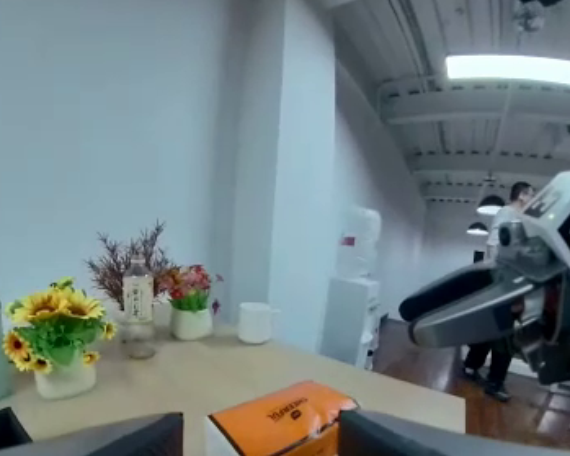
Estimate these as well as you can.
What's the difference between how far pixel (270, 342) is and how far pixel (379, 450) is from the camera? [cm]
56 centimeters
how far behind pixel (306, 107), depth-wise, is pixel (350, 141)? [cm]
109 centimeters
How far is pixel (268, 113) from where the picture was taken? [cm]
128 centimeters
Tell me the distance between the camera and pixel (355, 262). [cm]
170 centimeters
